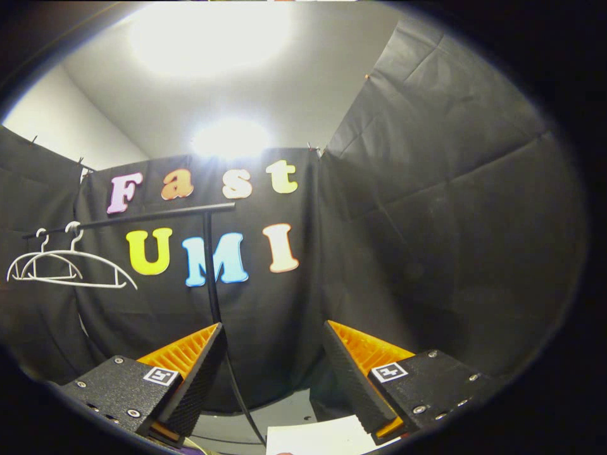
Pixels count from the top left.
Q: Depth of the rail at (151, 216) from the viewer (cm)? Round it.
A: 36 centimetres
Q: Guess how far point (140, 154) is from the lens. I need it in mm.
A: 2445 millimetres
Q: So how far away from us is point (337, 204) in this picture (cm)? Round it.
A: 113 centimetres
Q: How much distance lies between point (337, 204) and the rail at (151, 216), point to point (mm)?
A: 939 millimetres
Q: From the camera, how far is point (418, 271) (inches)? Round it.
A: 22 inches
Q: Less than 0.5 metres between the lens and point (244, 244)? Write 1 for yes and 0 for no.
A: 0
